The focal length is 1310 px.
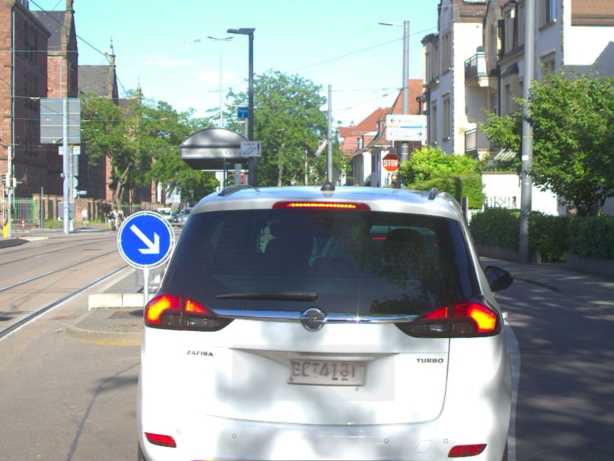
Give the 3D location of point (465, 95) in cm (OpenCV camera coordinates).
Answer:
(811, -687, 6717)

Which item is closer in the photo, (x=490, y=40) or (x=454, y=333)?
(x=454, y=333)

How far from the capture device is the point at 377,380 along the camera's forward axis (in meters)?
5.88

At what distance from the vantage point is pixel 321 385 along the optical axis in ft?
19.2

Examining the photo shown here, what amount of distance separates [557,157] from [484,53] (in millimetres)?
32734

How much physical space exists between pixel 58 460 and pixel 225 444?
8.03 ft

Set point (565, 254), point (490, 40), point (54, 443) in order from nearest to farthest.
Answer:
point (54, 443)
point (565, 254)
point (490, 40)

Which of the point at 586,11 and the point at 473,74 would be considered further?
the point at 473,74

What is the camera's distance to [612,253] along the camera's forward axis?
28248mm

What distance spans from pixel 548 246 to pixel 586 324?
16.4m

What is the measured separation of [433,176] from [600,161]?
22353 millimetres

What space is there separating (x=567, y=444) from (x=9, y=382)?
5077mm

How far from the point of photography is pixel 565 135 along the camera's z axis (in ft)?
114

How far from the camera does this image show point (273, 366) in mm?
5862

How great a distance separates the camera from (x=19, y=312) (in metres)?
18.9

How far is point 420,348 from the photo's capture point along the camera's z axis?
227 inches

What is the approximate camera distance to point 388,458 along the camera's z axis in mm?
5698

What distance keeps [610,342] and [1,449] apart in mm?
9158

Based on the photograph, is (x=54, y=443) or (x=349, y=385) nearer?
(x=349, y=385)

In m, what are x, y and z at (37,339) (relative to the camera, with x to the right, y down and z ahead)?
(-3.08, 1.24, 15.03)

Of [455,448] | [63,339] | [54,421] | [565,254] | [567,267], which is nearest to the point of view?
[455,448]

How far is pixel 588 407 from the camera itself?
10597mm

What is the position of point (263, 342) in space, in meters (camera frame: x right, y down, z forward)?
(-0.19, 0.49, 5.85)
